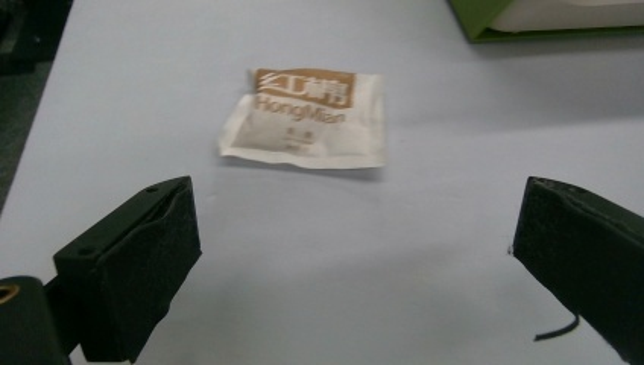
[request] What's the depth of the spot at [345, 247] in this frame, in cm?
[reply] 11.8 cm
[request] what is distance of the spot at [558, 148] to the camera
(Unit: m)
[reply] 0.142 m
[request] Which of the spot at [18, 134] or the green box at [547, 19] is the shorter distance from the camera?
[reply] the green box at [547, 19]
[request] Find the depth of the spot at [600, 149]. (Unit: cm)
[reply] 14.2 cm
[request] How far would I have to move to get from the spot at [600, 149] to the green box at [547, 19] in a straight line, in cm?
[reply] 6.9 cm
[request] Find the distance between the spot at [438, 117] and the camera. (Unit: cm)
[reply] 14.9 cm
